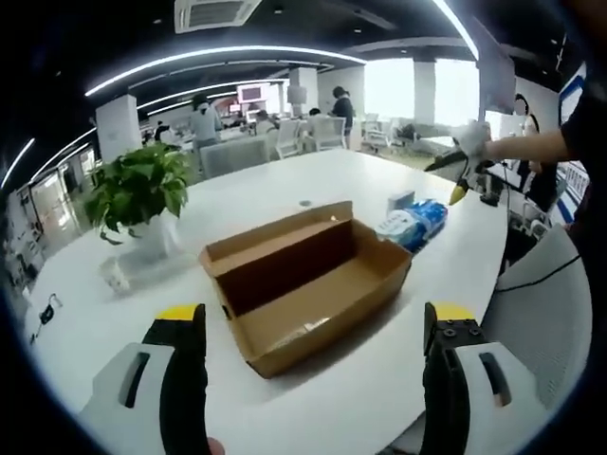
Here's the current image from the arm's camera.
> What's the distance to the surface at x=433, y=206 from the camera position in centimetres? Roughly is fine. Write numbers in words.
forty-nine centimetres
> Estimate the camera's range to the surface at x=387, y=292. I need it in centimetres. Roughly is fine. Write numbers in words.
twenty-nine centimetres
> What's the camera's distance to the surface at x=377, y=132 in centimetres? Roughly is fine. Write numbers in words.
three hundred eighty-five centimetres
> What is the depth value of the surface at x=272, y=211 in centimetres? Roughly is fine. Write numbers in words.
sixty-three centimetres
